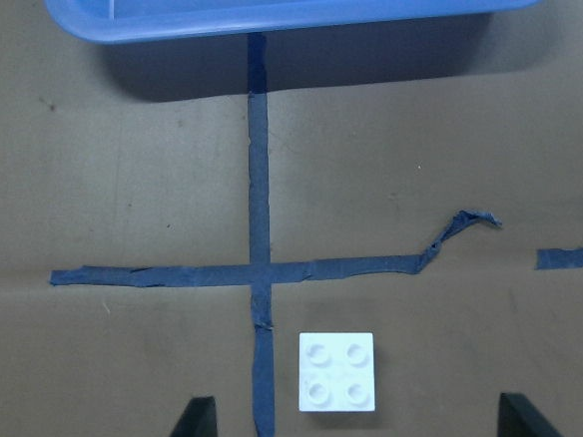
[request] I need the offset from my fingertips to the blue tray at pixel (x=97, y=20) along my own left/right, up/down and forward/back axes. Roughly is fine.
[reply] Left 12 centimeters, up 15 centimeters and forward 8 centimeters
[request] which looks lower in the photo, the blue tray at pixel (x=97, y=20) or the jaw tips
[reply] The jaw tips
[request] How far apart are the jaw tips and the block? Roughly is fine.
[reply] 4 centimeters
